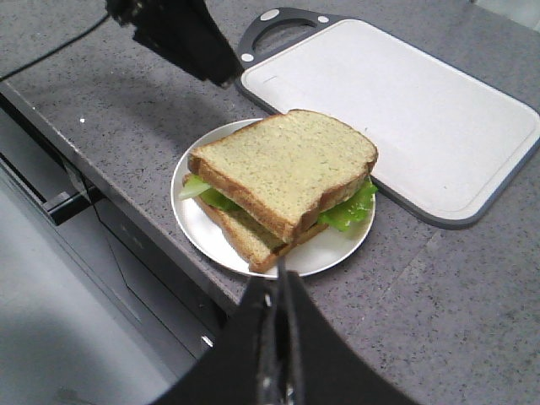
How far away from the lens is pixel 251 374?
0.069 metres

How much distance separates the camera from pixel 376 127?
460 millimetres

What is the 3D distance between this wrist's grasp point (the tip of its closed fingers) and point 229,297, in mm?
219

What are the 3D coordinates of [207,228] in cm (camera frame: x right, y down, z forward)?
(-5.3, 3.1, 36.2)

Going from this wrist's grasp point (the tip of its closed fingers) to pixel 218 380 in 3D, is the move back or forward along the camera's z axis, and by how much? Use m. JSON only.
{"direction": "back", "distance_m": 0.049}

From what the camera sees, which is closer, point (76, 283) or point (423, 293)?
point (423, 293)

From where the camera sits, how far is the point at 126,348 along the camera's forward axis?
1.141 metres

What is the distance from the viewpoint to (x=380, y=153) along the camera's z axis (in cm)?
43.5

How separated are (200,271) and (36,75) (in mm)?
318

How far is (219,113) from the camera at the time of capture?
46.5cm

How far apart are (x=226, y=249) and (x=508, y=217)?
0.271 meters

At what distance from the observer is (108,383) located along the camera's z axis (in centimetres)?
108.0

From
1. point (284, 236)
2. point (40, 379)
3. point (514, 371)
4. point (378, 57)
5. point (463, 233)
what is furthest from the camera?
point (40, 379)

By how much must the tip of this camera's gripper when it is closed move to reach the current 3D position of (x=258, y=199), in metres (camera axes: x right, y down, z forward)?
(-0.009, -0.027, 0.180)

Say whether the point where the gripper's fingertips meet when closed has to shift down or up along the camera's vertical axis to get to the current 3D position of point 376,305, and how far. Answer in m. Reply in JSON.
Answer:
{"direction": "down", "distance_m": 0.057}

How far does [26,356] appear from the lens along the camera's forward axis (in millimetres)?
1104

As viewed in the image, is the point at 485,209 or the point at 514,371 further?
the point at 485,209

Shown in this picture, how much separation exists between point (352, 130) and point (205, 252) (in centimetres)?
17.3

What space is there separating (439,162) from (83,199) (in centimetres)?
50.0

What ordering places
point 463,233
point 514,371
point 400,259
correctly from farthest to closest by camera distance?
point 463,233 → point 400,259 → point 514,371

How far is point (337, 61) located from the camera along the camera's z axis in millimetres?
537

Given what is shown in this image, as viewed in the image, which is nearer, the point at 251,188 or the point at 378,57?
the point at 251,188

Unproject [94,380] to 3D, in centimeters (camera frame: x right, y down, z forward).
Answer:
(-44.7, 48.4, 108.0)

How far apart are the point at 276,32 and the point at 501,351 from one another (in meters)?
0.458

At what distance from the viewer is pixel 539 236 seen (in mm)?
389

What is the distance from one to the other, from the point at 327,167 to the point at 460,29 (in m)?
0.437

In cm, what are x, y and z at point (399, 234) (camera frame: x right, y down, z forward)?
(12.0, 3.8, 37.9)
